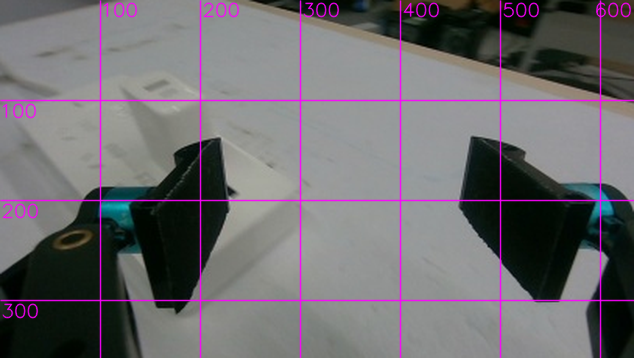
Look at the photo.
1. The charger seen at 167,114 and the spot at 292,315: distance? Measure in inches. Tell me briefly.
Close to 4.7 inches.
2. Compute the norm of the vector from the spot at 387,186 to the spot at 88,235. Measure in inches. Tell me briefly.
About 7.8 inches.
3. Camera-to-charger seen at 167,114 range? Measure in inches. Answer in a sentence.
The charger seen at 167,114 sits about 6.7 inches away.
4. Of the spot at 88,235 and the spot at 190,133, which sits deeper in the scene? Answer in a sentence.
The spot at 190,133 is further away.
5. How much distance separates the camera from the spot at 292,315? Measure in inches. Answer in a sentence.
It's roughly 6.7 inches from the lens.
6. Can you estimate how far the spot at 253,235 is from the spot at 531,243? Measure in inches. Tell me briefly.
Roughly 5.0 inches.
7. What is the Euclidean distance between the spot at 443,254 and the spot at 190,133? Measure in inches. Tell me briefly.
6.2 inches or so.
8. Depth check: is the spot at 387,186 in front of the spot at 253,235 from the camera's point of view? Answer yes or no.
no
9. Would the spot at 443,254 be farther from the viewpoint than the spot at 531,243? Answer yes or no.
yes
